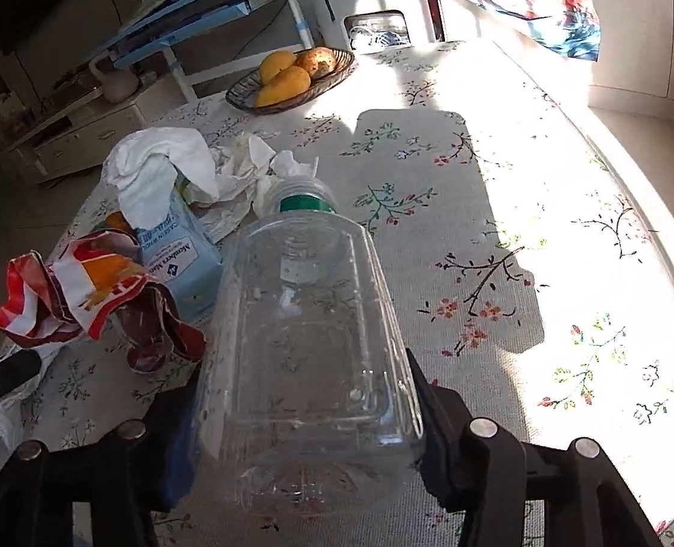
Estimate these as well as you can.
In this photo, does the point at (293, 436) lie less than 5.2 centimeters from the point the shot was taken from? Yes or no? No.
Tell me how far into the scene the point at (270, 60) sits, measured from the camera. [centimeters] Approx. 38.6 centimeters.
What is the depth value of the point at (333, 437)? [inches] Approx. 3.1 inches.
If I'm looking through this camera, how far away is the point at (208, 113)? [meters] Approx. 0.417 meters.
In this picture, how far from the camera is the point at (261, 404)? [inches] Approx. 3.4 inches.
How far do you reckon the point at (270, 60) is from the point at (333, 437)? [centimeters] Approx. 43.3 centimeters.
